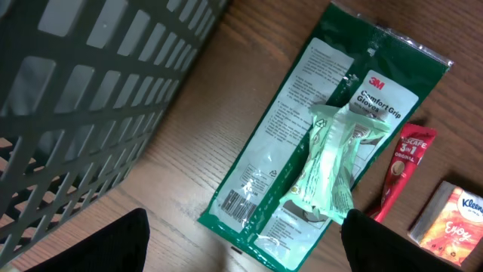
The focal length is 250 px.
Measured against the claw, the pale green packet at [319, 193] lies right.
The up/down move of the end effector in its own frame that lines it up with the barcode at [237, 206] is 0.133 m down.
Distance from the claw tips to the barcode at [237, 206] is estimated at 0.206 m.
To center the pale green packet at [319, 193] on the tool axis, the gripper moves 0.077 m right and 0.086 m down.
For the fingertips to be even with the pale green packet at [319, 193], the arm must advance 0.124 m.
